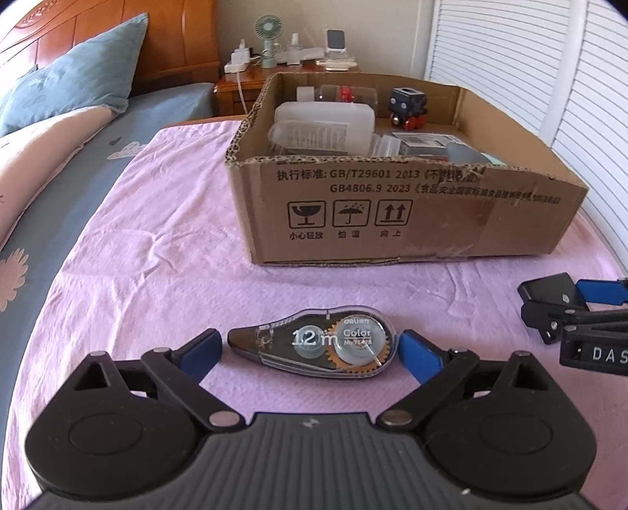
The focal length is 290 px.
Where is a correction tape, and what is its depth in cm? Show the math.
Location: (345, 342)
Edge pixels: (227, 342), (397, 342)
Apparent size = 397 - 227 = 170 px
Real size ~ 8.4 cm
Depth = focal length * real size / apparent size = 290 * 8.4 / 170 = 14.3 cm
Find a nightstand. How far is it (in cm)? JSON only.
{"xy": [230, 105], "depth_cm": 74.7}
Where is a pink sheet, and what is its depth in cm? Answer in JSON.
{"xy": [157, 268], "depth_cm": 18.3}
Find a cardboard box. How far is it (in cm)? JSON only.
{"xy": [304, 209], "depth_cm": 15.0}
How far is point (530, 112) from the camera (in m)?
0.48
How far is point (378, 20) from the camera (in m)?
0.84
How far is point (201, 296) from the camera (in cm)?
16.9
